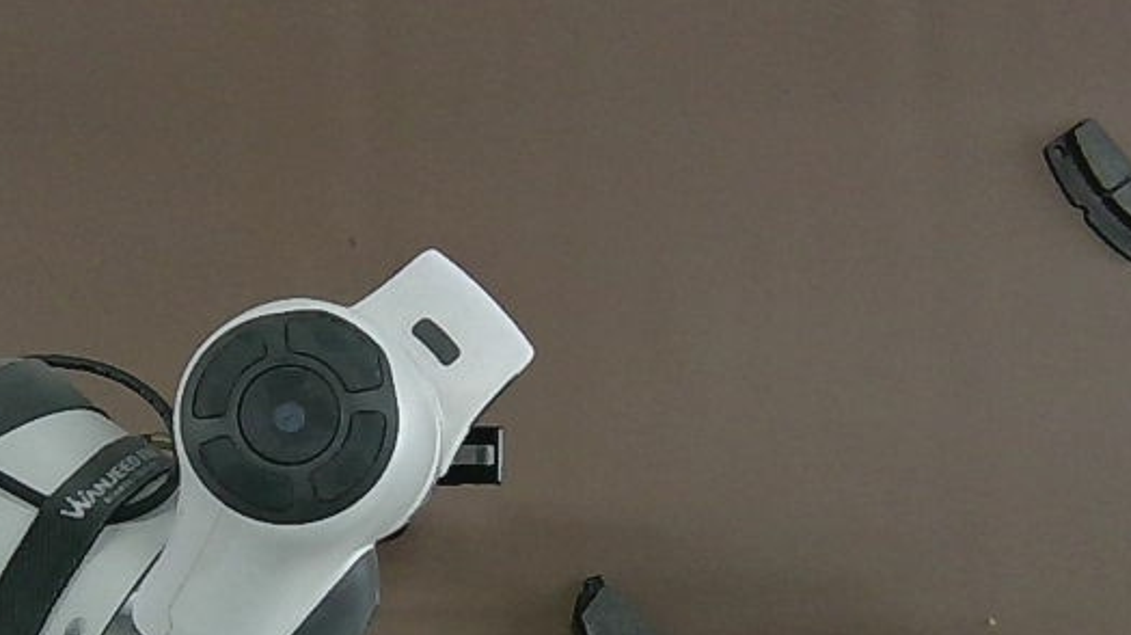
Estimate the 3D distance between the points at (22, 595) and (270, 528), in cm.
9.8
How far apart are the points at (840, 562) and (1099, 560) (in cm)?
15.7
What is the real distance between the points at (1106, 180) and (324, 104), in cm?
47.8
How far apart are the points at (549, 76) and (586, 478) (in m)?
0.255
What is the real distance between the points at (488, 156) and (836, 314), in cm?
23.2
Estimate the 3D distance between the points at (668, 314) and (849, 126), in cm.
17.1
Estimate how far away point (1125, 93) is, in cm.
92.5
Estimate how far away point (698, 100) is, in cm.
92.3
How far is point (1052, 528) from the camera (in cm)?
88.6
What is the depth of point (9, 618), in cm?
51.4
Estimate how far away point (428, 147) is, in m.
0.909
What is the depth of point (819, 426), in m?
0.891
